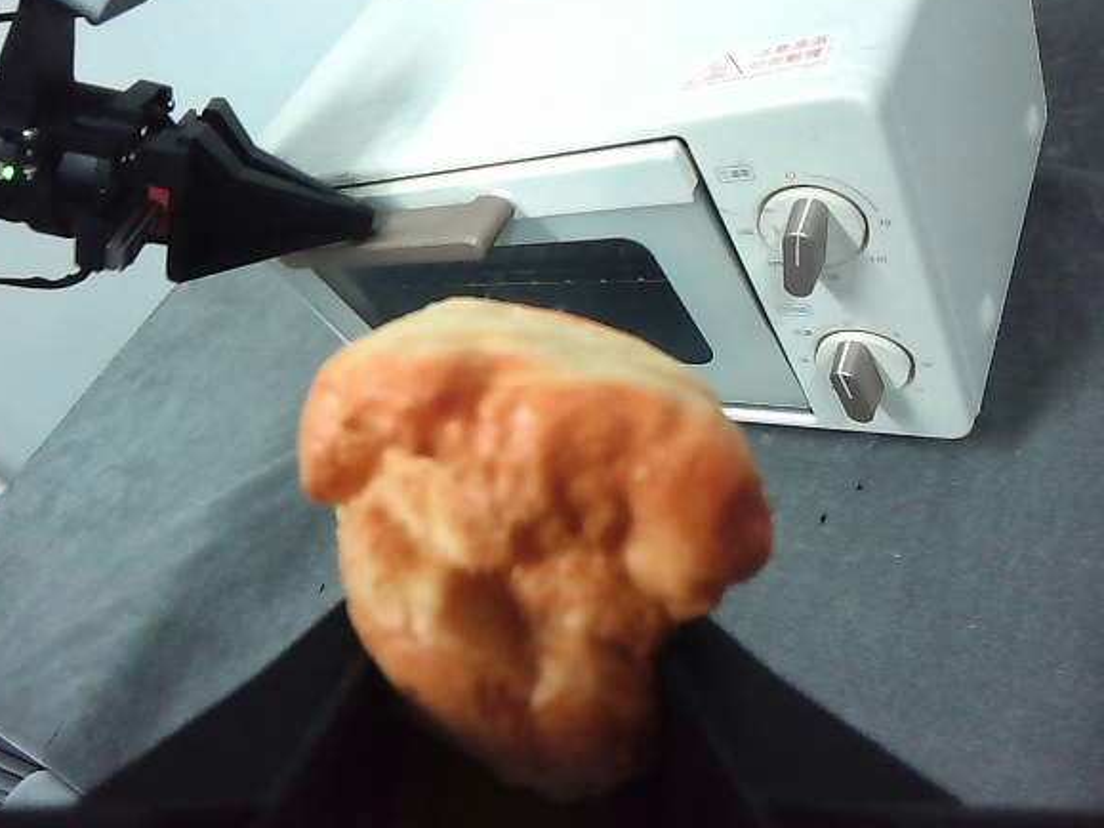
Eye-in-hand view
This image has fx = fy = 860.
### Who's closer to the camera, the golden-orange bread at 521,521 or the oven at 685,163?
the golden-orange bread

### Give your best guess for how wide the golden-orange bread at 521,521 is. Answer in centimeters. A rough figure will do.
4 centimeters

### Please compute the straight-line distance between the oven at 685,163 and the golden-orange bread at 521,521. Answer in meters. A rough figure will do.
0.25 meters

